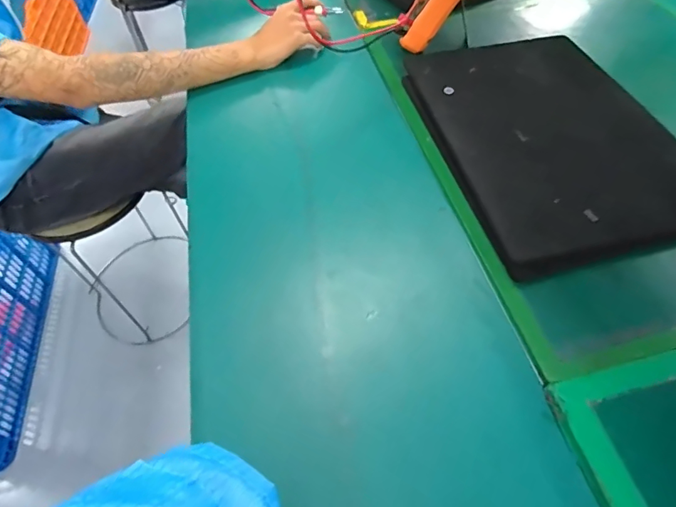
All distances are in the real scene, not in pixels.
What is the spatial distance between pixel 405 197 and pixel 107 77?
0.441 metres

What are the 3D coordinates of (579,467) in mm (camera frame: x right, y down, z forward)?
(182, 157, 368)

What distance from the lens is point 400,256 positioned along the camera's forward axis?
0.509 meters

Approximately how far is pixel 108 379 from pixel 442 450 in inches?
40.27

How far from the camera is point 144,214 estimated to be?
54.86 inches

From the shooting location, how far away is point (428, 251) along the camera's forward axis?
50.2cm

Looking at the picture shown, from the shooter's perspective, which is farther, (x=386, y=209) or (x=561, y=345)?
(x=386, y=209)

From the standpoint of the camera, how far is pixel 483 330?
43.6 centimetres

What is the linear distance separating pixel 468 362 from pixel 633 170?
0.889 feet

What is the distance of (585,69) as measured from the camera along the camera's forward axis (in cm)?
56.6

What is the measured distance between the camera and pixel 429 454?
1.363 feet

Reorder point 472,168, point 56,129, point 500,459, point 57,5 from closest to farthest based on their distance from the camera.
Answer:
point 500,459
point 472,168
point 56,129
point 57,5

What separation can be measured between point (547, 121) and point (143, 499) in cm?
51.8

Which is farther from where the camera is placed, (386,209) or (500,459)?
(386,209)

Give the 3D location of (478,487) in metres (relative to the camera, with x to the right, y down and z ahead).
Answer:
(0.114, 0.184, 0.398)

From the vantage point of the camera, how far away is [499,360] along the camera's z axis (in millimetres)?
421

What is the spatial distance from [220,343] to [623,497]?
34.3 centimetres

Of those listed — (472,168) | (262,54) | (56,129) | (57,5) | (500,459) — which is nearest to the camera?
(500,459)

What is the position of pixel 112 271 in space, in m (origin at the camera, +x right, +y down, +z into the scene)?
(-0.638, 0.041, 1.346)

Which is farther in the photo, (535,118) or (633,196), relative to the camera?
(535,118)

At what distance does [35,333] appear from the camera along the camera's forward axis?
123.9 centimetres

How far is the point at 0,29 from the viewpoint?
0.685 m

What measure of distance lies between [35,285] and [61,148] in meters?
0.627
